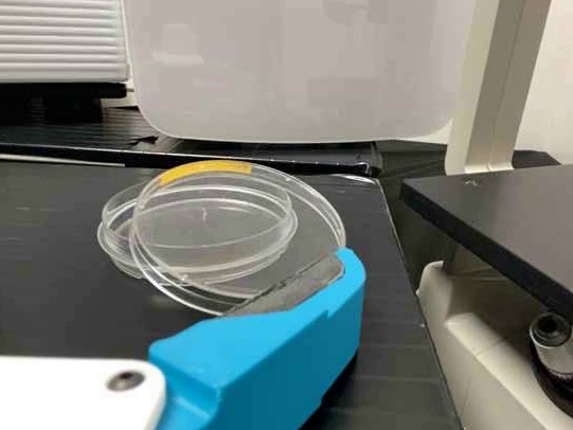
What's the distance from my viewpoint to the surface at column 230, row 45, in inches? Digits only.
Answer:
14.0
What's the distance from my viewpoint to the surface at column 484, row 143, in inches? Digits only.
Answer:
12.2
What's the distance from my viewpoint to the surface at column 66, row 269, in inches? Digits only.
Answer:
8.4
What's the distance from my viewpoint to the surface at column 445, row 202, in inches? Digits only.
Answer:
9.3
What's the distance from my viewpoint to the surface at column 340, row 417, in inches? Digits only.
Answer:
5.3
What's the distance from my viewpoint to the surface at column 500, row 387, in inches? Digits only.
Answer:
9.7
